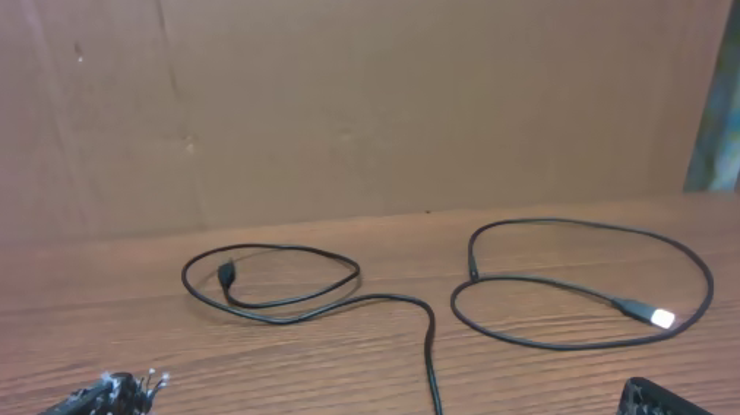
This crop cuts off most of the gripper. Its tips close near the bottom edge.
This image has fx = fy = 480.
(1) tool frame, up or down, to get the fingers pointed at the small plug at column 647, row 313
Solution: down
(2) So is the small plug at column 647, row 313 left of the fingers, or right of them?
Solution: right
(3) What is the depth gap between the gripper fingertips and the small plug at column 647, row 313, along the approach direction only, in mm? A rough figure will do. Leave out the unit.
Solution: 273
